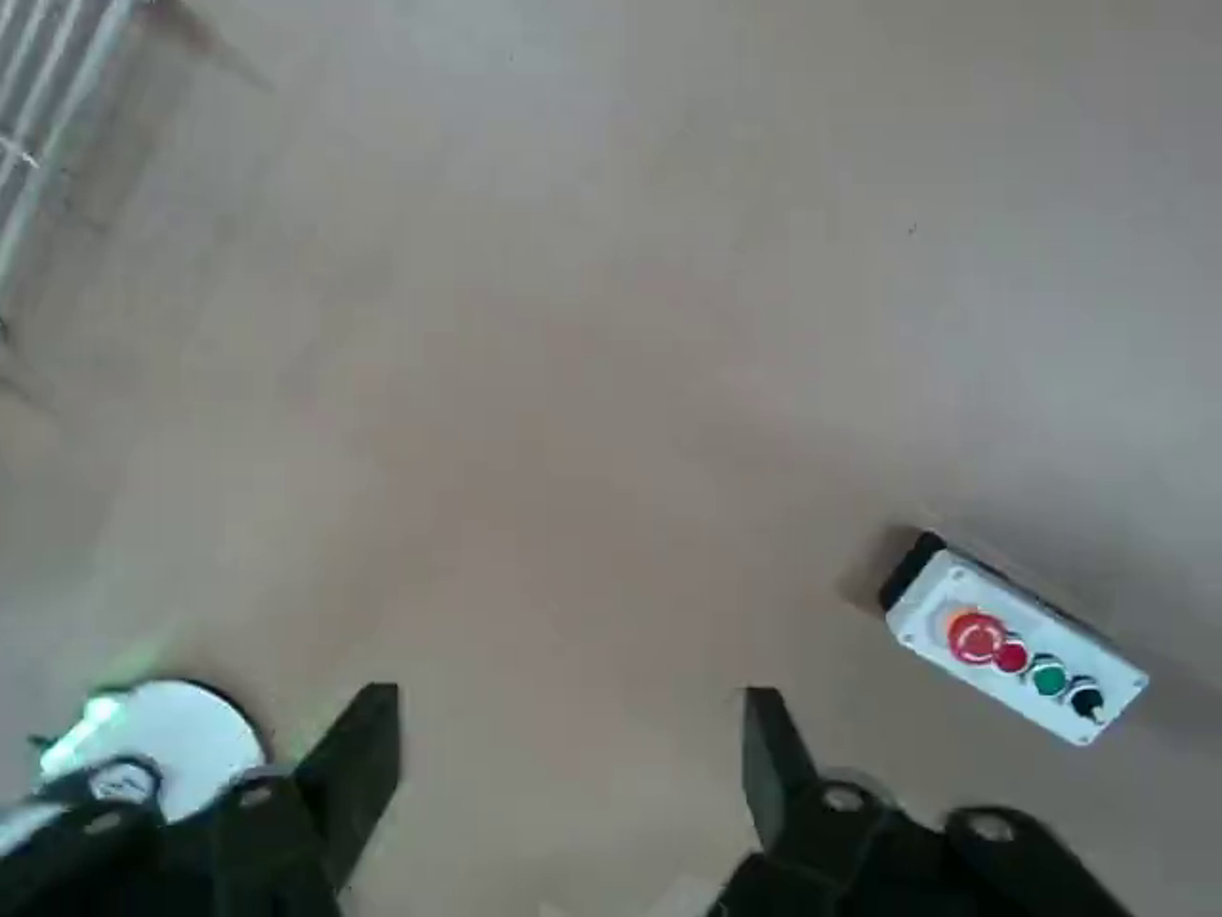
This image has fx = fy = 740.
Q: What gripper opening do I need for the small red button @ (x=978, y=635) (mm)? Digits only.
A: 37
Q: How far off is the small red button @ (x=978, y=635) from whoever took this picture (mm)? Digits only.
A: 504
